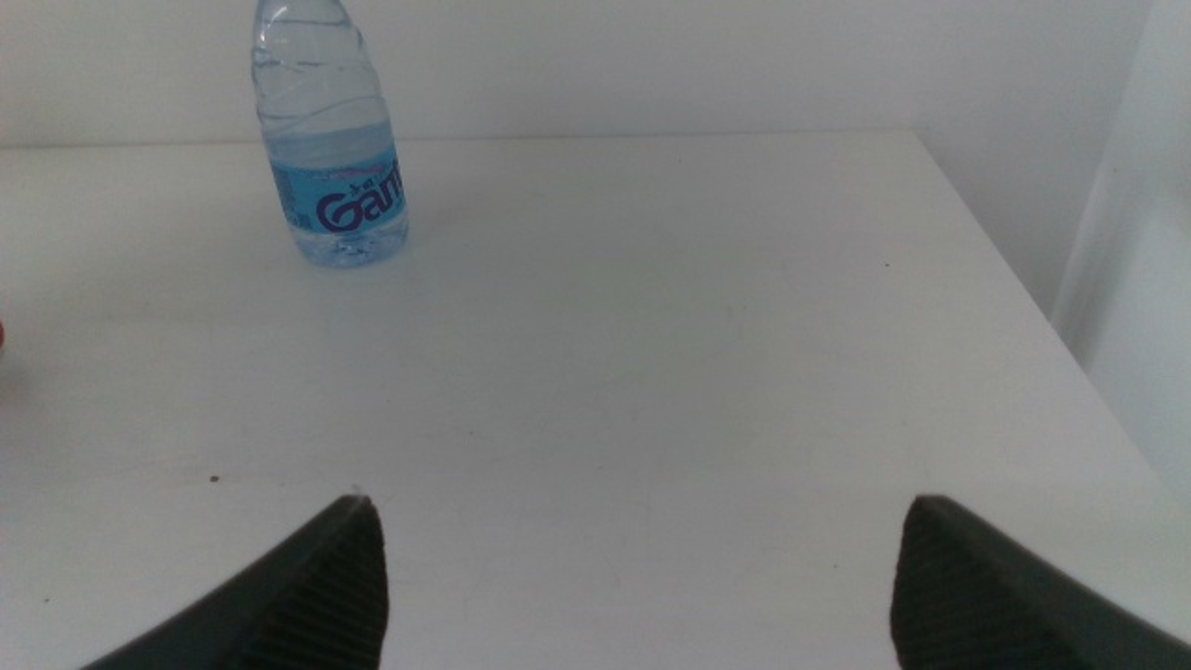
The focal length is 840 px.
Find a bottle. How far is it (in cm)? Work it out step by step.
Pixel: (321, 103)
Edge pixels: (264, 143), (387, 115)
Apparent size = √((387 - 264)² + (143 - 115)²) = 126 px
Physical size ≈ 6.5 cm
Depth = focal length × physical size / apparent size = 840 × 6.5 / 126 = 43.3 cm
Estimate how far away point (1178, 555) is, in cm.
29.6
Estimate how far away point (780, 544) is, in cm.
30.4
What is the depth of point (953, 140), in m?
0.62
